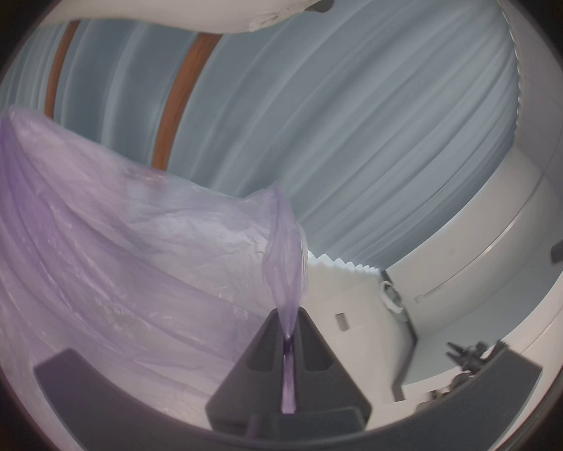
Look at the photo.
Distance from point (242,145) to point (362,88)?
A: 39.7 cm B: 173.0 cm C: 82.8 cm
A

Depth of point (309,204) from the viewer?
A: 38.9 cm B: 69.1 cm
B

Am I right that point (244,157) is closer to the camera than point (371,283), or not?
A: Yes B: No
A

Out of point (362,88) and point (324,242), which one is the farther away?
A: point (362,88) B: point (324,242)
B

